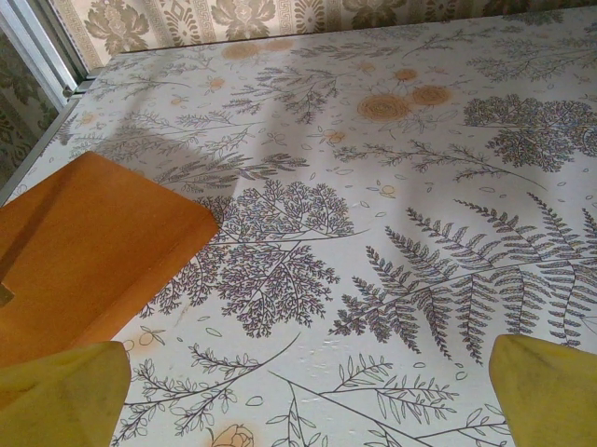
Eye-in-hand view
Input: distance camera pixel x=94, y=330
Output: Its depth is about 16.7cm.
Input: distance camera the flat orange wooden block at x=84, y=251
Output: Its depth is about 19.4cm.
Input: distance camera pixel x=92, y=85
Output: Its depth is about 36.4cm.
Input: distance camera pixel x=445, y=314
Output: Its depth is about 17.0cm.
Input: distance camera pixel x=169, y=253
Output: Its depth is about 19.1cm.
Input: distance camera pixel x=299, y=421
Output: Its depth is about 14.6cm.
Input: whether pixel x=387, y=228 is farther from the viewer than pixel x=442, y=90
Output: no
